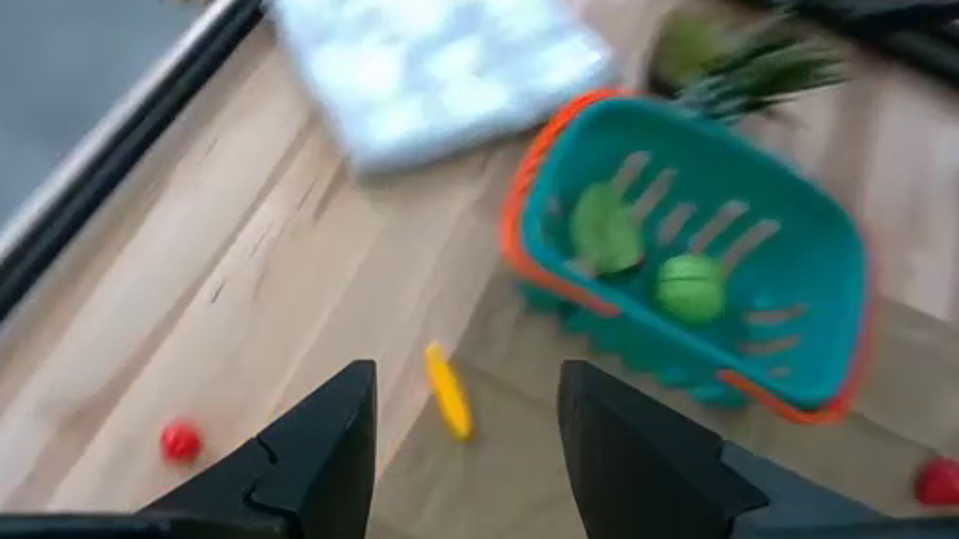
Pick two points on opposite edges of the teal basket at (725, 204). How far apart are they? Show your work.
True size: about 24.3 cm
Edges: (518, 172), (867, 338)
Apparent size = sqrt((867 - 518)^2 + (338 - 172)^2) = 386 px
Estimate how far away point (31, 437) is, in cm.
37.7
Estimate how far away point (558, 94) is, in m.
0.51
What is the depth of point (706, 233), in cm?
48.4
